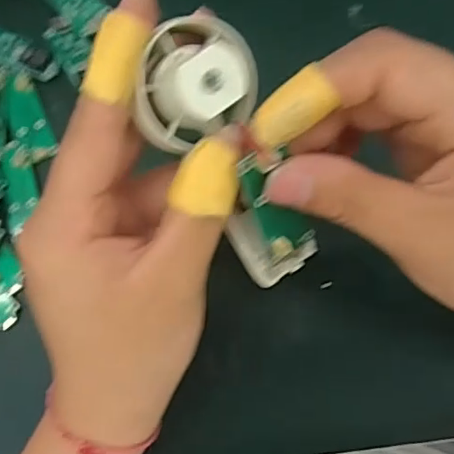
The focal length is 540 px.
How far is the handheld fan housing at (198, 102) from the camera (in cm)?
17.4
